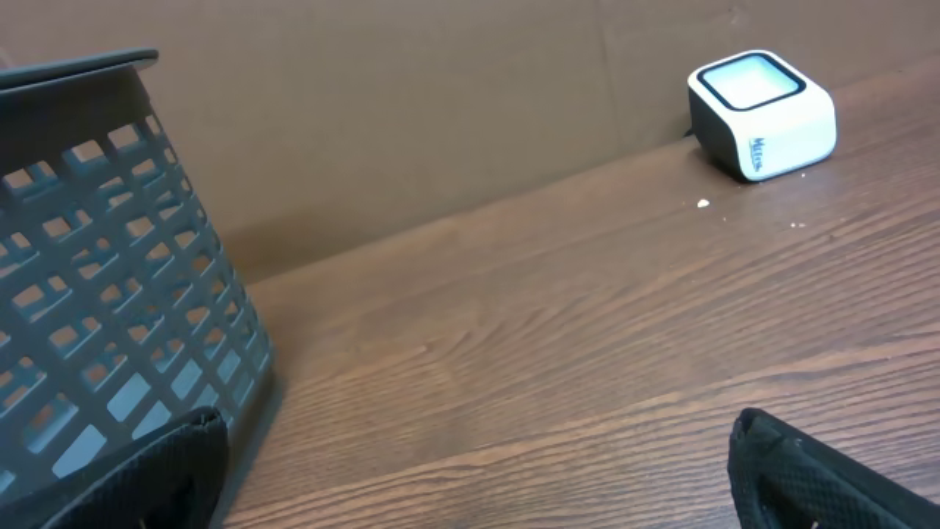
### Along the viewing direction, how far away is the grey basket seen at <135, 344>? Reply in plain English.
Around 26.8 cm.

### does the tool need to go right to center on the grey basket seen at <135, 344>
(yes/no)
no

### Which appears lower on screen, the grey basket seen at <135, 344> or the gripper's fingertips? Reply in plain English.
In the 2D image, the gripper's fingertips appear lower than the grey basket seen at <135, 344>.

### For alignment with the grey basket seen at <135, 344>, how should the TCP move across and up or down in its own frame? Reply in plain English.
The gripper should go 19.1 cm to the left and 8.6 cm down.

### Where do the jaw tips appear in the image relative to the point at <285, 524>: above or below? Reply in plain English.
In the image, the jaw tips are above the point at <285, 524>.

